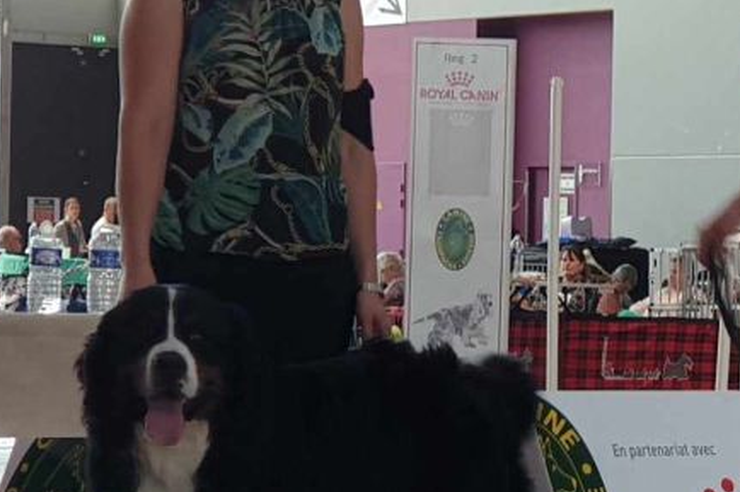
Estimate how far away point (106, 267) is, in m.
7.066
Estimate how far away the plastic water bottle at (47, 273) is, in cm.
705.5
